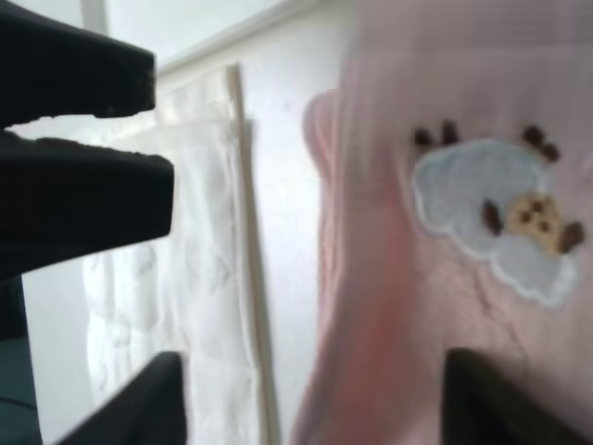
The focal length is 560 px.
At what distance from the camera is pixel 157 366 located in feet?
0.360

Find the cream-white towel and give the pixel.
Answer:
(186,278)

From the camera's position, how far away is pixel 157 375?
0.105m

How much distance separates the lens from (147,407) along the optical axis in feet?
0.306

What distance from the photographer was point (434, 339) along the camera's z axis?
0.121 m

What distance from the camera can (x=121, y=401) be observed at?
9.5cm

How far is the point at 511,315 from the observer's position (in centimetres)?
11.1

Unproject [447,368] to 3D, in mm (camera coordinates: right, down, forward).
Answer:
(30, 29, 116)

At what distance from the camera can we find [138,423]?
89 millimetres

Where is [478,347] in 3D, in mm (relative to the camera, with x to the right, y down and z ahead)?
(37, 25, 117)

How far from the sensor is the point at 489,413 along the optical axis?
94 millimetres

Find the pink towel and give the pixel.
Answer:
(372,305)
